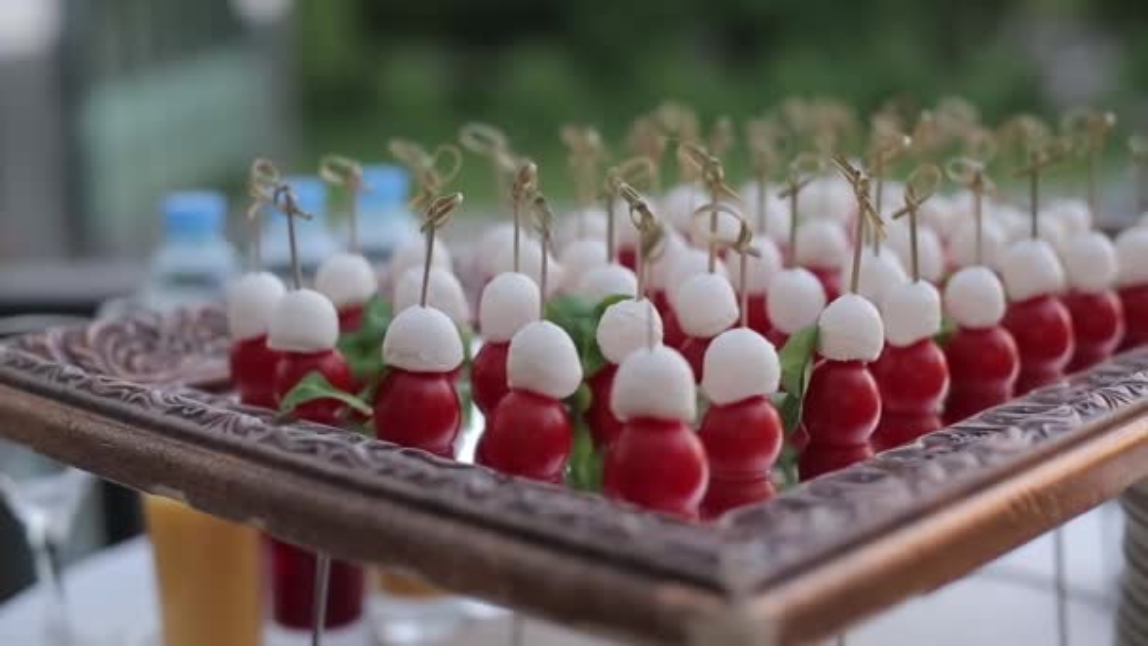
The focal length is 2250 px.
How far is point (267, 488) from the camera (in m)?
0.734
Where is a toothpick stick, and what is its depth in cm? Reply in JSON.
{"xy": [861, 214], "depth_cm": 79.8}
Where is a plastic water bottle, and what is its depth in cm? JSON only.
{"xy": [191, 254], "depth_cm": 125.1}
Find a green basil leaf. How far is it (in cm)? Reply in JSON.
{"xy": [320, 391], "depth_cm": 80.4}
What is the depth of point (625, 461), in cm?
74.0
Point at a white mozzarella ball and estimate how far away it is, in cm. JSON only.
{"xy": [654, 386], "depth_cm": 73.2}
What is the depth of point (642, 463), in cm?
73.6
